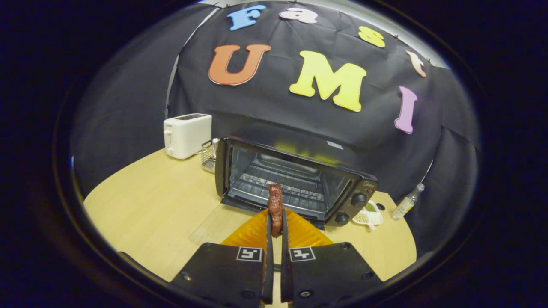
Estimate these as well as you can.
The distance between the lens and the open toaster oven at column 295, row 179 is 0.431 meters.
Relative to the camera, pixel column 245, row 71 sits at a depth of 0.525 meters.
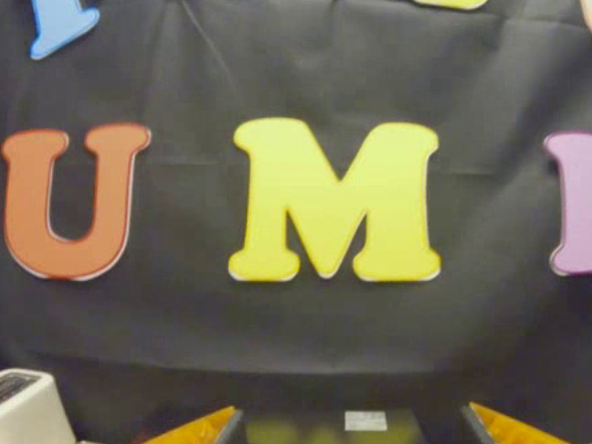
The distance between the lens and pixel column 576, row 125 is 0.675 meters.
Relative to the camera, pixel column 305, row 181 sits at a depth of 0.707 meters.
